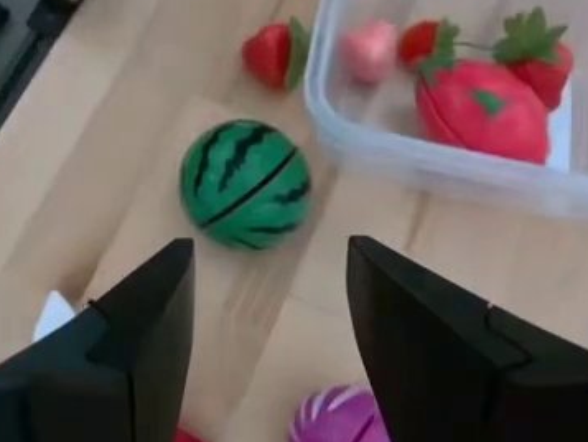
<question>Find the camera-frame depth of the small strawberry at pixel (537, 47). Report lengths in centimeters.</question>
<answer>Maybe 26.4 centimeters.</answer>
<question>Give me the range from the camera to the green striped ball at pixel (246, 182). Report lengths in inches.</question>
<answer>About 8.9 inches.</answer>
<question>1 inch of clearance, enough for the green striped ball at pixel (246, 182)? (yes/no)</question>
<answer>No.</answer>
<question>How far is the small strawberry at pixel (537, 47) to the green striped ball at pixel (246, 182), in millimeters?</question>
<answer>I'd say 166 millimeters.</answer>
